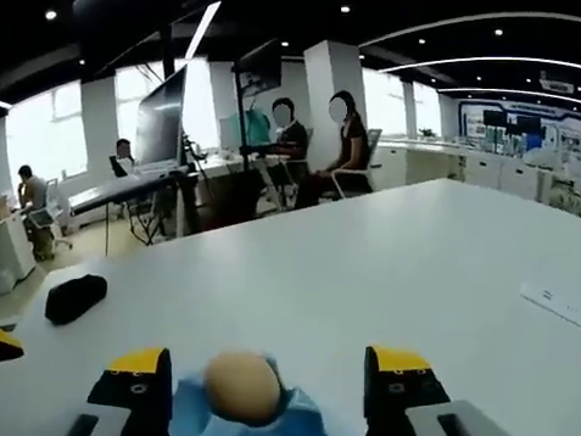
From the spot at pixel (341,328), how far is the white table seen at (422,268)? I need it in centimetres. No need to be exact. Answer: The distance separating the spot at pixel (341,328) and the white table seen at (422,268) is roughly 15 cm.
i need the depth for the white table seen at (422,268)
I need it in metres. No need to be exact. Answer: The estimated depth of the white table seen at (422,268) from the camera is 0.30 m.
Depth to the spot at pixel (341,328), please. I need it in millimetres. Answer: The spot at pixel (341,328) appears at a camera distance of 215 mm.
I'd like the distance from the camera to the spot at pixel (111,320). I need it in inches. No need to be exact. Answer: The spot at pixel (111,320) has a depth from the camera of 9 in.
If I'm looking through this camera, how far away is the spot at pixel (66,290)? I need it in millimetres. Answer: Relative to the camera, the spot at pixel (66,290) sits at a depth of 218 mm.
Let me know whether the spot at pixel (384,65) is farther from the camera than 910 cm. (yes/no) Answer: no
